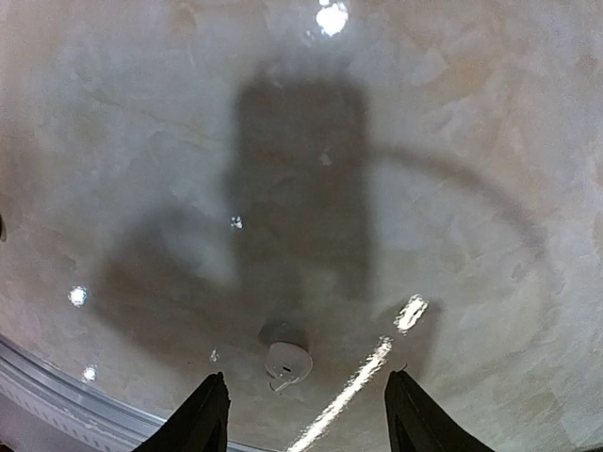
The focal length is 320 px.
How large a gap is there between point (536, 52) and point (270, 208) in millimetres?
98

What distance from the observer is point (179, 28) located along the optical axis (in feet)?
0.242

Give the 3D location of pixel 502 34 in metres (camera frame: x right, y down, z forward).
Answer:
(0.058, -0.055, 0.070)

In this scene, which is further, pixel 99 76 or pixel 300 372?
pixel 300 372

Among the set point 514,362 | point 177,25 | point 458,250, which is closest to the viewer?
point 177,25

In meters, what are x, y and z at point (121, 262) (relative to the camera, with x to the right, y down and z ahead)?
(-0.069, 0.014, 0.108)

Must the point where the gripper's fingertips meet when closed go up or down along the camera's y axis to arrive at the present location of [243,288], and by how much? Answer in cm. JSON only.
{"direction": "up", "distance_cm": 3.0}

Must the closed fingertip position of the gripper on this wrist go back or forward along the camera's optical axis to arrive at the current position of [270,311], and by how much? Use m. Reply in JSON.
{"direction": "forward", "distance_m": 0.021}

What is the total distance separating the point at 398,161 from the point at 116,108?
0.286ft

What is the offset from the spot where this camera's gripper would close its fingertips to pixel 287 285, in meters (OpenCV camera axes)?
(-0.006, -0.032, 0.016)

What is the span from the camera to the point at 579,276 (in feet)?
0.342

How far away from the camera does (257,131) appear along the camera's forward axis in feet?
0.284

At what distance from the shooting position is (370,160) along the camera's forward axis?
0.292 ft

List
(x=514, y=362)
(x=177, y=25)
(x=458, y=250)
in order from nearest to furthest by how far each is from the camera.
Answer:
(x=177, y=25), (x=458, y=250), (x=514, y=362)

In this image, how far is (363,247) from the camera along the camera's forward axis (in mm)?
101

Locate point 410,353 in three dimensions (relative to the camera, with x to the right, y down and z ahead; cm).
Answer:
(4.5, 5.4, 12.2)

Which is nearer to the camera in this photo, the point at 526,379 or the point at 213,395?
the point at 213,395

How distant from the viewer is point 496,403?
0.471 ft

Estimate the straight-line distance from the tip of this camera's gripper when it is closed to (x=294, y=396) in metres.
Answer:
0.053

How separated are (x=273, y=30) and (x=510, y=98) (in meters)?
0.071

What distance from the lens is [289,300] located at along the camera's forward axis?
11.2 centimetres

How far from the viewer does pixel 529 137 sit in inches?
3.24

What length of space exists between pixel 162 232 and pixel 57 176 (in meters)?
0.049

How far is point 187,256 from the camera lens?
106mm

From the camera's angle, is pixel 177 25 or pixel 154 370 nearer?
pixel 177 25

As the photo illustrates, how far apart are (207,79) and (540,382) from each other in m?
0.220
